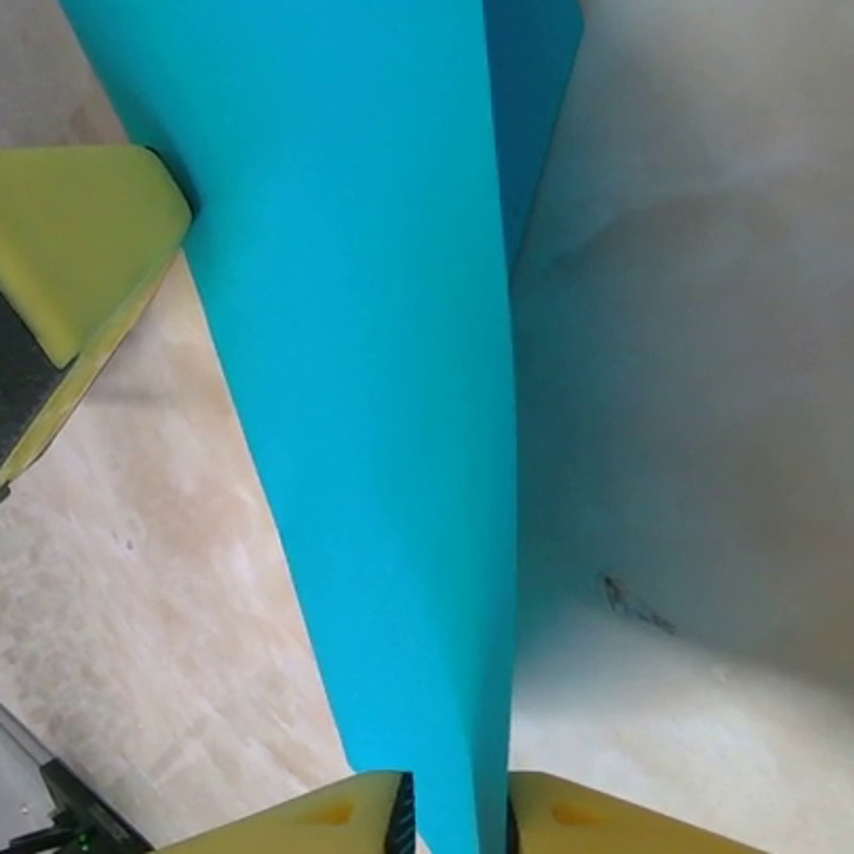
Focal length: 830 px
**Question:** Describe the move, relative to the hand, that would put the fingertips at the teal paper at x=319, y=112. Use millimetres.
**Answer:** left by 18; up by 71; forward by 53

